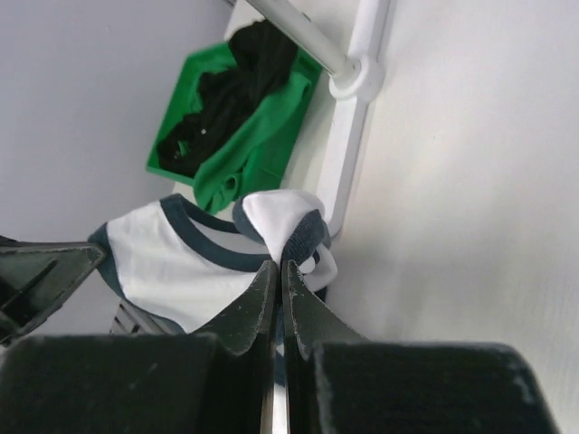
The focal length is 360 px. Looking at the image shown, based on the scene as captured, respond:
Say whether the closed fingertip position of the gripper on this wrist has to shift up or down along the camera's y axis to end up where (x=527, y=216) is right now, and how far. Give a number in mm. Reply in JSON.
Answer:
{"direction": "up", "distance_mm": 23}

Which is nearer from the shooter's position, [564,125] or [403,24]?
[564,125]

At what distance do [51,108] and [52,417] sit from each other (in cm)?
76.6

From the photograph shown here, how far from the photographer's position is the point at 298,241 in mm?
170

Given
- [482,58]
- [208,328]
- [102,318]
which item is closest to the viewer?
[208,328]

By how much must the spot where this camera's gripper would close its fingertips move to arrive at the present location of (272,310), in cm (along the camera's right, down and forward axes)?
(-0.1, 0.4, -5.3)

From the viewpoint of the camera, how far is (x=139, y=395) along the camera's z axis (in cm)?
3.1

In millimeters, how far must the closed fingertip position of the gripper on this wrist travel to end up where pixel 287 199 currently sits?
48

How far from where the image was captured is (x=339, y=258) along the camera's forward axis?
361 mm

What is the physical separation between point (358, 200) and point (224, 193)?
16.0cm

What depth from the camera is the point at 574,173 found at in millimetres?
234

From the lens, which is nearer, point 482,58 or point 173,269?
point 173,269

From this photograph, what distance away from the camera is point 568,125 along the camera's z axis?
0.244 meters

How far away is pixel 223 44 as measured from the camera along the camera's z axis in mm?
581

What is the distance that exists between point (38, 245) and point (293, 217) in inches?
8.70

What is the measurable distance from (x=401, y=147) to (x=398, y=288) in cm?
13.6

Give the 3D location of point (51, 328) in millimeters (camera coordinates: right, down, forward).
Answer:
(-470, 214, 691)

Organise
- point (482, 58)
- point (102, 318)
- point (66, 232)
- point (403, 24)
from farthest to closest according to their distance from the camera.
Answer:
point (102, 318)
point (66, 232)
point (403, 24)
point (482, 58)

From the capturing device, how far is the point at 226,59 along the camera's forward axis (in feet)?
1.939

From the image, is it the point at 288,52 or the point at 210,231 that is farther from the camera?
the point at 288,52

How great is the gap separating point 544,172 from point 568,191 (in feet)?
0.069

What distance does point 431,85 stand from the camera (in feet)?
1.107

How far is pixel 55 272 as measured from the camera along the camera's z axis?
0.271 m

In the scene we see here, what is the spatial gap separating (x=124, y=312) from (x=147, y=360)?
31.00 inches

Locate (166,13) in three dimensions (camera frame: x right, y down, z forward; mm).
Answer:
(-258, -435, 737)

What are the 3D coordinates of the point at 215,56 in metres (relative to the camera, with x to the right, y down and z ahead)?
(-0.128, -0.285, 0.613)

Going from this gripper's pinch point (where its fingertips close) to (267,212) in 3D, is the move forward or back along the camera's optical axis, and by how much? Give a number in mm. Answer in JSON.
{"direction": "forward", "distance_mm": 30}
